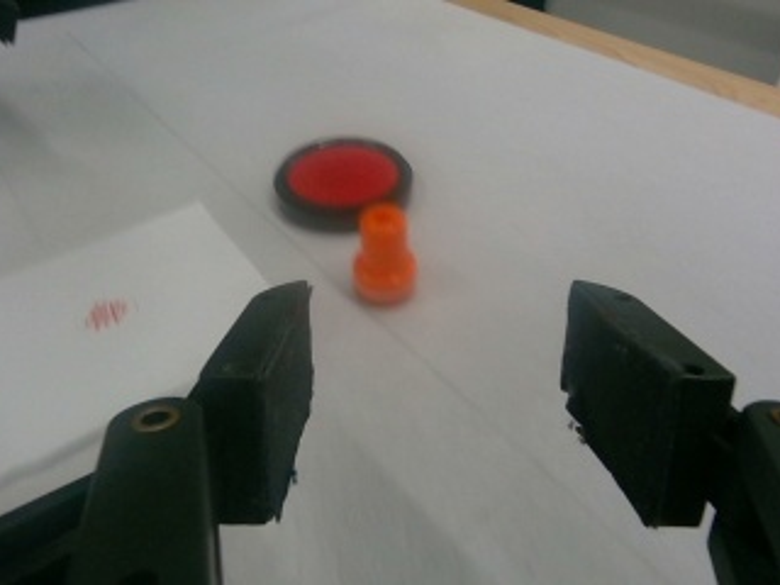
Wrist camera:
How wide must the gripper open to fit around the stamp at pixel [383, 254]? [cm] 2.2 centimetres
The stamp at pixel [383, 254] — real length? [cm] 4.1 centimetres
